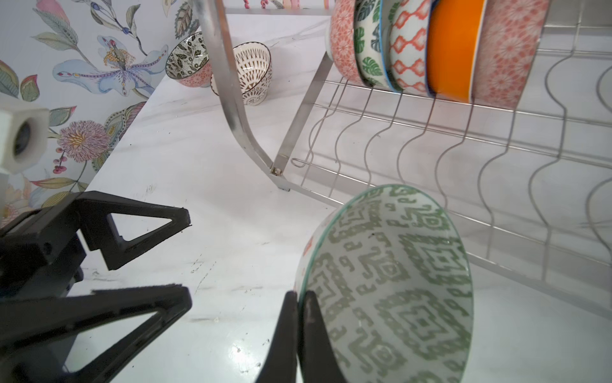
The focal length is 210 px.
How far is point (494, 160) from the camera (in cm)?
25.1
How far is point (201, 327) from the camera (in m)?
0.283
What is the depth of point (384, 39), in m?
0.219
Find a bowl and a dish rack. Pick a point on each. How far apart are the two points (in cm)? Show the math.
Bowl: pixel (251, 53), depth ≈ 38.8 cm
Dish rack: pixel (515, 170), depth ≈ 24.1 cm
Gap across the image ≈ 38.8 cm
Depth gap = 38.8 - 24.1 = 14.7 cm
Distance = sqrt(gap across the image^2 + depth gap^2) = sqrt(38.8^2 + 14.7^2) = 41.5 cm
